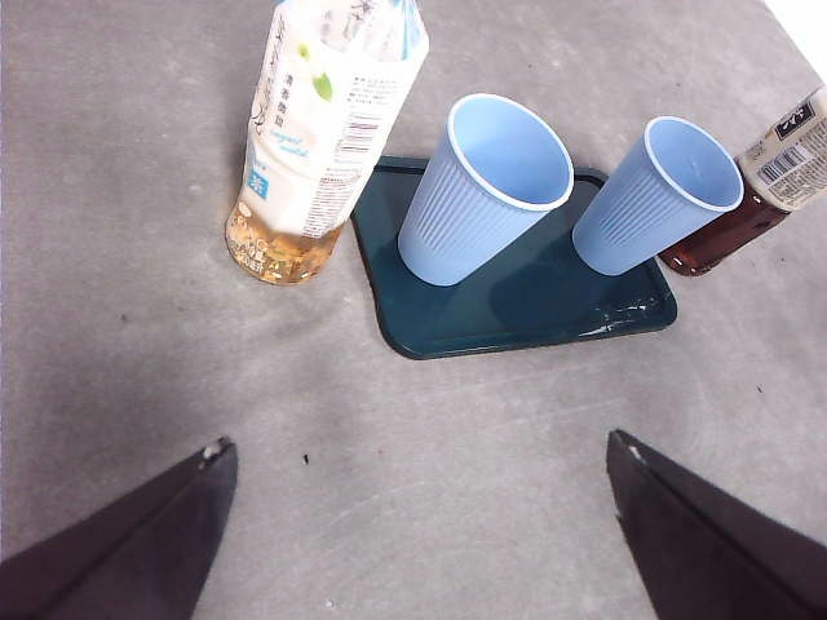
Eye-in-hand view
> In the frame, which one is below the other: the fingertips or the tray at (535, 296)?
The fingertips
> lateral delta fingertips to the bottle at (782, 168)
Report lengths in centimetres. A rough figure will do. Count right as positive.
+26
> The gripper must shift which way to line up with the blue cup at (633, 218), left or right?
right
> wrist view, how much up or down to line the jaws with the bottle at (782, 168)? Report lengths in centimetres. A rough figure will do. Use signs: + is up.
+2
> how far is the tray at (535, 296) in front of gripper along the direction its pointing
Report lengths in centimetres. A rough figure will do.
31
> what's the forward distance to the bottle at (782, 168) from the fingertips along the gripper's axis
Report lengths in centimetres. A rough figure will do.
33
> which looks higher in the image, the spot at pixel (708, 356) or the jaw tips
The spot at pixel (708, 356)
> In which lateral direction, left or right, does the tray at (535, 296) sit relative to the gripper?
right
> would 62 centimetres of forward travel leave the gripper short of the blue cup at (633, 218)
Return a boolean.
False
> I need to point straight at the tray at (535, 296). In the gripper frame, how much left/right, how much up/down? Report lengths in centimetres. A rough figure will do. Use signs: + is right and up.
(+8, -7)
